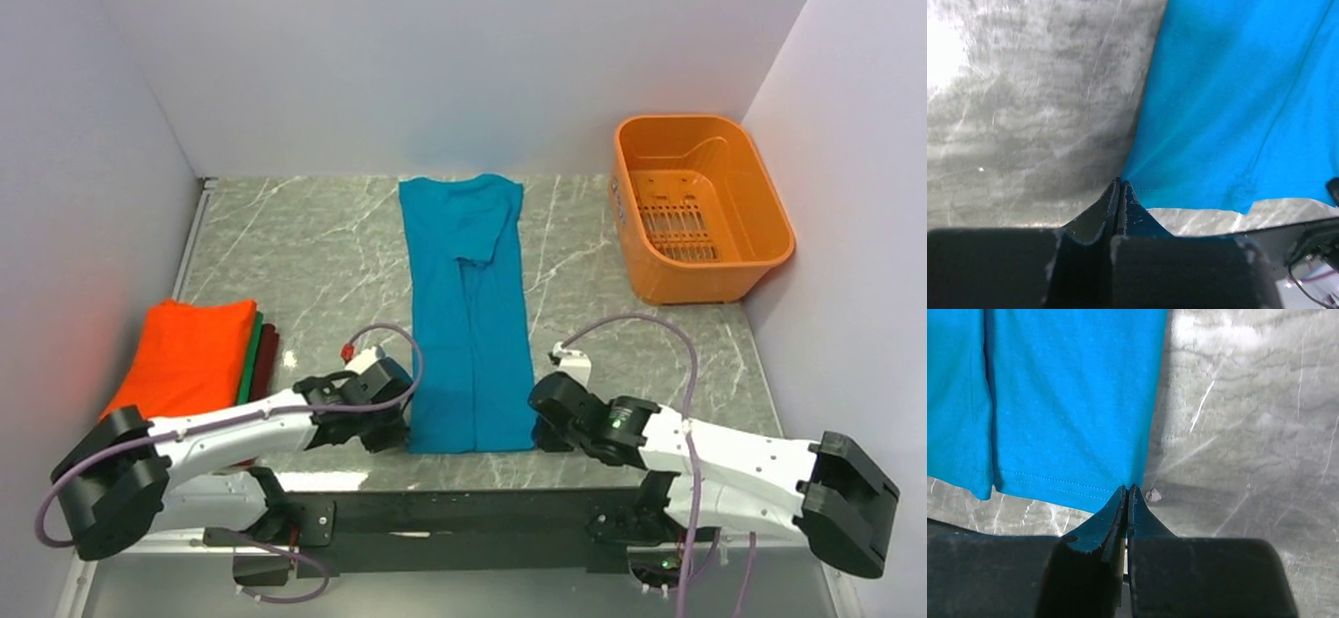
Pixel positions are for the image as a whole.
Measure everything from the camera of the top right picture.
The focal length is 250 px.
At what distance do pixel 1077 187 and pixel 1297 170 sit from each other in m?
0.194

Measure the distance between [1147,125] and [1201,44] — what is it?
53 millimetres

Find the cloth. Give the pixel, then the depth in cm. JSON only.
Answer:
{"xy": [1236, 103], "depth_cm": 16.3}

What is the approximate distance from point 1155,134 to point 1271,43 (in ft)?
0.289

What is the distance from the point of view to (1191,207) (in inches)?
7.89

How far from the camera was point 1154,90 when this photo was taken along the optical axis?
0.460ft

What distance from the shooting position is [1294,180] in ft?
0.757

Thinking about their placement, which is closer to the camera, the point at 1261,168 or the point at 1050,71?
the point at 1050,71

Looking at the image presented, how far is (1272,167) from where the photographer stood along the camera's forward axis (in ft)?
0.695

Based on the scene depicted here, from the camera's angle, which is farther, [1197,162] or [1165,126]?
[1197,162]

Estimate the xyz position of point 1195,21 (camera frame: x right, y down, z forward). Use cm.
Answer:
(3.2, -6.8, 12.7)

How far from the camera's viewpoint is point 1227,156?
183 millimetres

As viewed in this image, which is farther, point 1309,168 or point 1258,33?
point 1309,168

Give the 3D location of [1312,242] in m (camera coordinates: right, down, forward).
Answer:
(0.250, 0.120, 0.346)

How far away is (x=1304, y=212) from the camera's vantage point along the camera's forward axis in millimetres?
302

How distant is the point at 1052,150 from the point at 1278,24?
0.484ft

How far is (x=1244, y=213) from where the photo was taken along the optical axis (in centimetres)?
23.5

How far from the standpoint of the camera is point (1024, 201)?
15.0 cm
